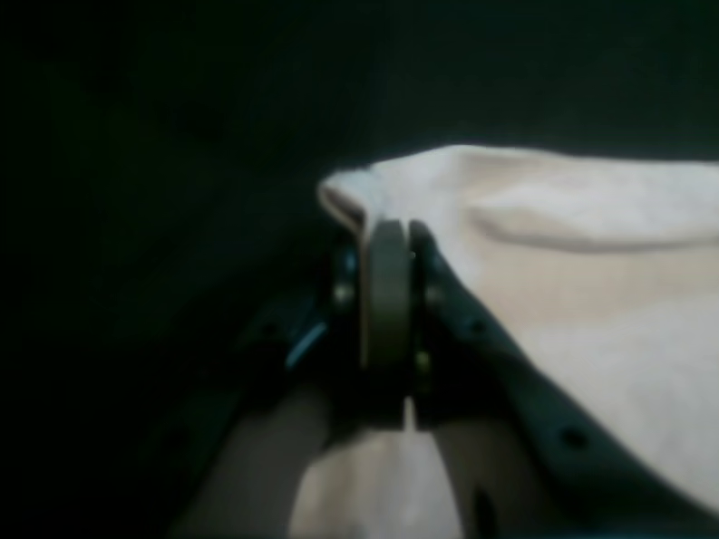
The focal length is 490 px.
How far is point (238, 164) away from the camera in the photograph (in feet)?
0.66

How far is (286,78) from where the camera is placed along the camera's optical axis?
0.21 meters

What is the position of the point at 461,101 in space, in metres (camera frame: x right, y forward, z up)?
(0.045, 0.215, 0.074)

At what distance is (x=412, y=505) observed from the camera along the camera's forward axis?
201mm

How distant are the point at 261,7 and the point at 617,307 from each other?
0.20 metres

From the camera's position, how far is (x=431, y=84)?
21.4 centimetres

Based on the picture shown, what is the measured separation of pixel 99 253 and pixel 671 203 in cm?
24.7

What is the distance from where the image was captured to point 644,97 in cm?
22.8

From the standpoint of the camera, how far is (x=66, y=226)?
0.19 meters

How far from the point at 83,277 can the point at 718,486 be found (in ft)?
0.96

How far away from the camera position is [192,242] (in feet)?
0.65

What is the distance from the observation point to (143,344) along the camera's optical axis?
19.2 centimetres

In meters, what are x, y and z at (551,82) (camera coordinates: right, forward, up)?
(0.088, 0.222, 0.085)

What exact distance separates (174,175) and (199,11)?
2.70 inches

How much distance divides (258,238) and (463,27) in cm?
13.0

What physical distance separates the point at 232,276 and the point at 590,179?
0.527ft

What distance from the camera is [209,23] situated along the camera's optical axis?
20.4 centimetres

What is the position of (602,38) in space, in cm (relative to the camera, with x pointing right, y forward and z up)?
(11.4, 22.7, 10.8)
